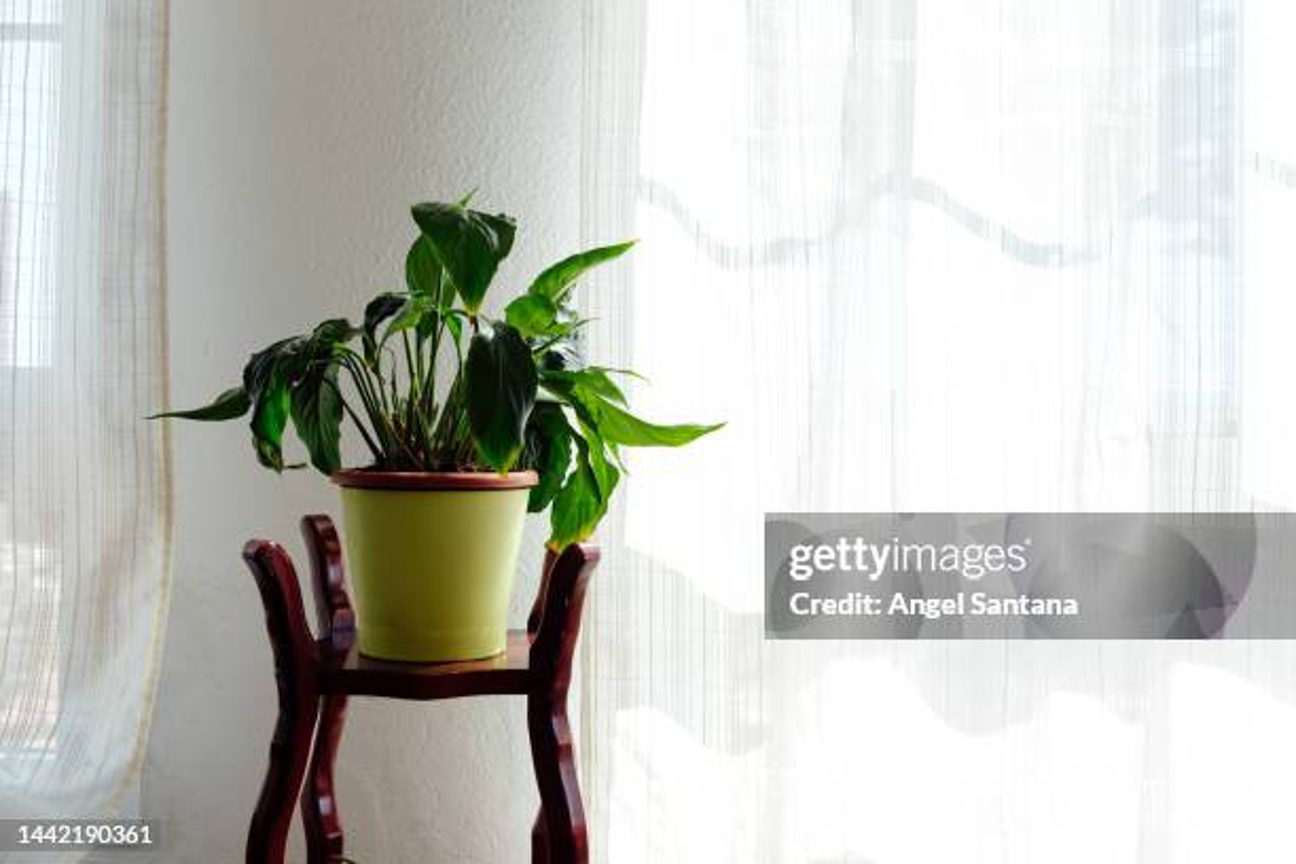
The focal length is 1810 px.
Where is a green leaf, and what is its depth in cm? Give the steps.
Position in the image: (282, 382)
Endpoints: (253, 445), (331, 318)
Apparent size = sqrt((331 - 253)^2 + (445 - 318)^2) = 149 px
True size ≈ 12.6 cm
Depth = focal length * true size / apparent size = 1810 * 12.6 / 149 = 153.1 cm
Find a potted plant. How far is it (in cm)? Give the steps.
Position in the image: (450, 433)
Endpoints: (411, 657), (483, 212)
Apparent size = sqrt((483 - 411)^2 + (657 - 212)^2) = 451 px
True size ≈ 39.3 cm
Depth = focal length * true size / apparent size = 1810 * 39.3 / 451 = 157.7 cm
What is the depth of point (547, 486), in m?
1.657
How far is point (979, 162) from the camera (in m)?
1.942
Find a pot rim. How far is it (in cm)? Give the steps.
Position in the image: (435, 479)
Endpoints: (331, 479), (538, 479)
Apparent size = 538 - 331 = 207 px
True size ≈ 17.8 cm
Depth = focal length * true size / apparent size = 1810 * 17.8 / 207 = 155.6 cm
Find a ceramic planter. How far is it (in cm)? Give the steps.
Position in the image: (433, 560)
Endpoints: (424, 661), (439, 475)
Apparent size = sqrt((439 - 424)^2 + (661 - 475)^2) = 187 px
True size ≈ 16.3 cm
Depth = focal length * true size / apparent size = 1810 * 16.3 / 187 = 157.8 cm
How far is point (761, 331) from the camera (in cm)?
194.5
